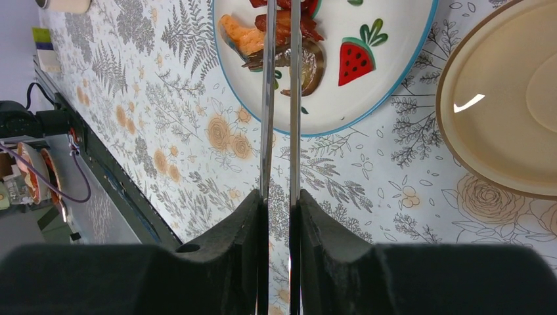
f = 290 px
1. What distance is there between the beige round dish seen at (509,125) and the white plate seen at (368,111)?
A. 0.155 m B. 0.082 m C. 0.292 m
B.
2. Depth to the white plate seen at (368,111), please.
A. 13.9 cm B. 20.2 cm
B.
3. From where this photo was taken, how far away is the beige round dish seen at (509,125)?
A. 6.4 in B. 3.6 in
A.
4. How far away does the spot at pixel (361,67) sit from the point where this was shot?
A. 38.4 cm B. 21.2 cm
B.
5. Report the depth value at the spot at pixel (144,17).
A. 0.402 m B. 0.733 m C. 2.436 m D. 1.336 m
A.
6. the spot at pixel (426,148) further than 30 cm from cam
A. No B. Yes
A.
